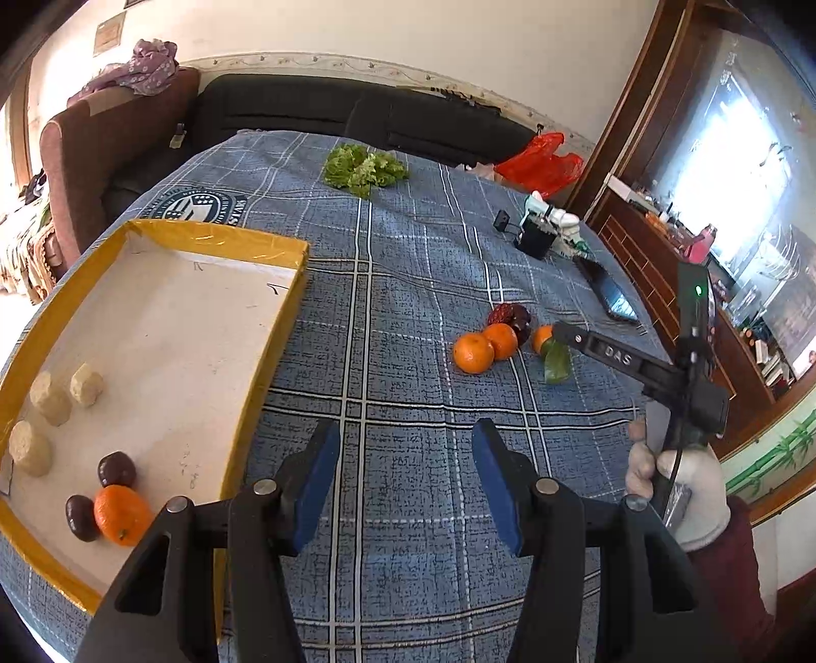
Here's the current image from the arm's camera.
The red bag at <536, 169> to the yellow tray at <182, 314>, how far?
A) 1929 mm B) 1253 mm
B)
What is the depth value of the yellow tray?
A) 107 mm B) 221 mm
B)
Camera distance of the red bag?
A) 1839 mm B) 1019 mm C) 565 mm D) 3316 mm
B)
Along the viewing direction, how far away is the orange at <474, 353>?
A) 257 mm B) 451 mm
A)
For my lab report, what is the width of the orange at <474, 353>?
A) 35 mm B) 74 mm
A)
